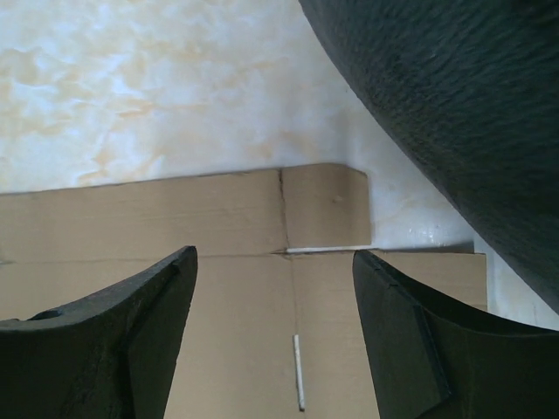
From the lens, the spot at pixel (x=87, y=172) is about 0.269 m away.
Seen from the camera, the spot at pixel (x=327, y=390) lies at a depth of 0.247 m.
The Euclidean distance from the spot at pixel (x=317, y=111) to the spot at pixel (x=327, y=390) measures 0.198 m.
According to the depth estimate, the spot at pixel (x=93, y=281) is 0.278 m from the camera.
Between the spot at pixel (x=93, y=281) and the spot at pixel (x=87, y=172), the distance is 0.089 m.
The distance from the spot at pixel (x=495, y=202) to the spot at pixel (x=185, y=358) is 0.254 m.
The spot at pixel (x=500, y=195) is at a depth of 0.079 m.
